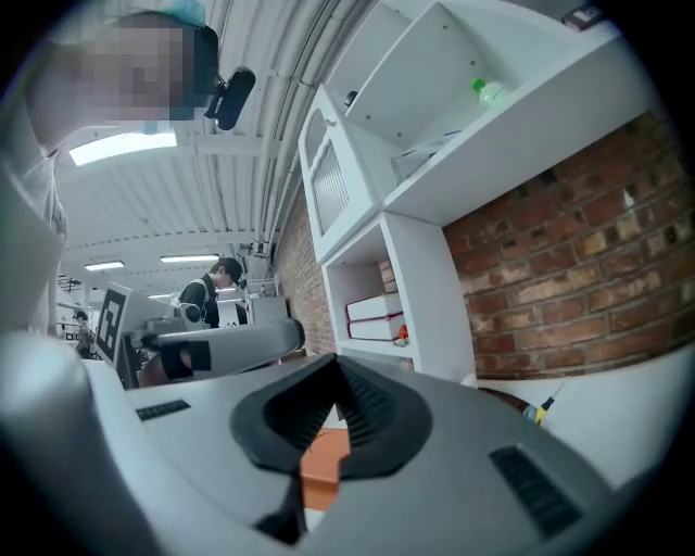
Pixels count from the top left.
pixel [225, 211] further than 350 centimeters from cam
no

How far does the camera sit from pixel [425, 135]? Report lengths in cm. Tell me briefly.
Around 37.9 centimeters.

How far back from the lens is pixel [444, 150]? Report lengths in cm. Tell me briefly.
It's about 16.4 centimeters away.

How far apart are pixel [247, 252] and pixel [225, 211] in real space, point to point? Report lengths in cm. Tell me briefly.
~125.0 centimeters

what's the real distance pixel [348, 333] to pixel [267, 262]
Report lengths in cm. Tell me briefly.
About 354.1 centimeters, straight-line.

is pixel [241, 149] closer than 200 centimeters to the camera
yes

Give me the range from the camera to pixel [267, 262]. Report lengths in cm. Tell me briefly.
Its depth is about 355.8 centimeters.

